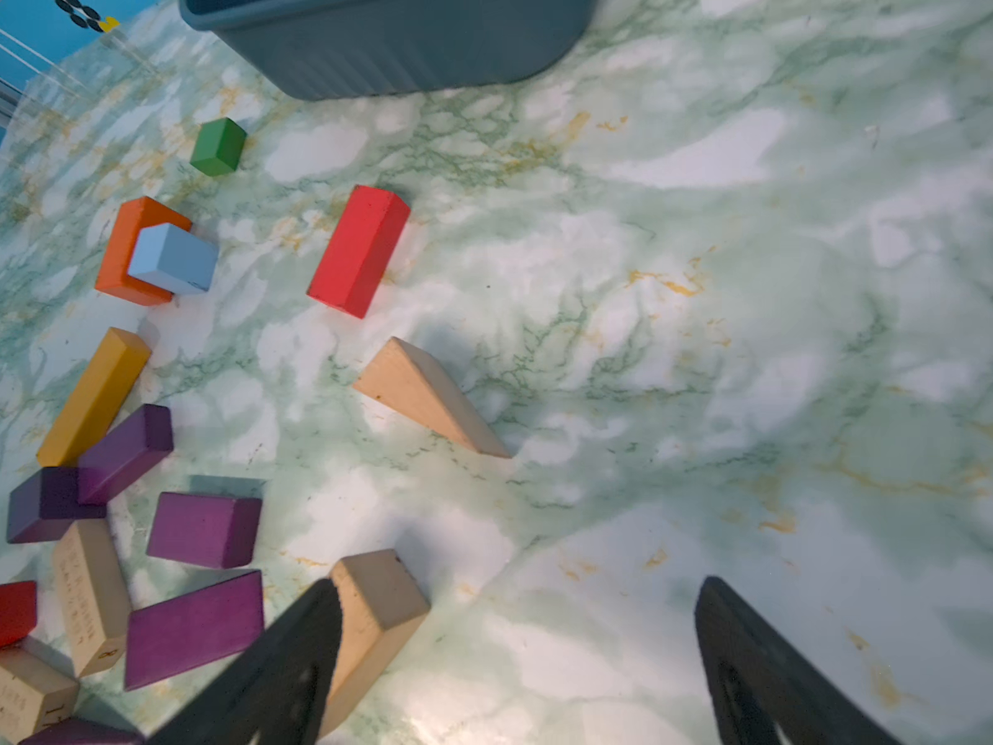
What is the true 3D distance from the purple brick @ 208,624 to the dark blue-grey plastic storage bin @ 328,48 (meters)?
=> approx. 0.265 m
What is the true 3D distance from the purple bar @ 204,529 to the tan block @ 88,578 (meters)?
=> approx. 0.091 m
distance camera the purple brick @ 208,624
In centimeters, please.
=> approx. 18.3 cm
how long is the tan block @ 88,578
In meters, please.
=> approx. 0.078 m
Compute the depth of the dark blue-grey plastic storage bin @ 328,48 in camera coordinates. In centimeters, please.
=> approx. 21.5 cm
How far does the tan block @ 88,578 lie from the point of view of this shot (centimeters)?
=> approx. 21.9 cm
